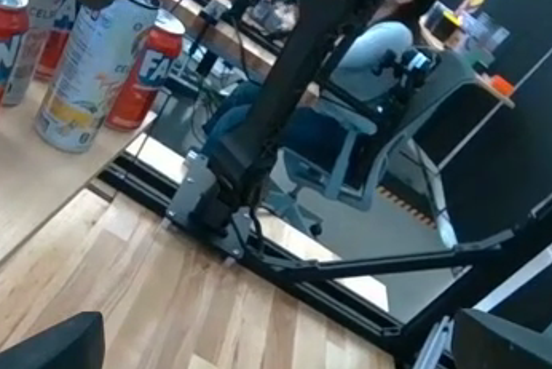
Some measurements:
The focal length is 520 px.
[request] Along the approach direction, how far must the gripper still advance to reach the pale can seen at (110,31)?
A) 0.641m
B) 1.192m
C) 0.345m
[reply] C
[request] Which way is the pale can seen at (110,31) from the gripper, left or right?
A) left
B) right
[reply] A
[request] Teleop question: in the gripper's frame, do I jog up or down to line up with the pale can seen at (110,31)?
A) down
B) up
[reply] B
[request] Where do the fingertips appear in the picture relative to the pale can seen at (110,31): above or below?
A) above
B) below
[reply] B
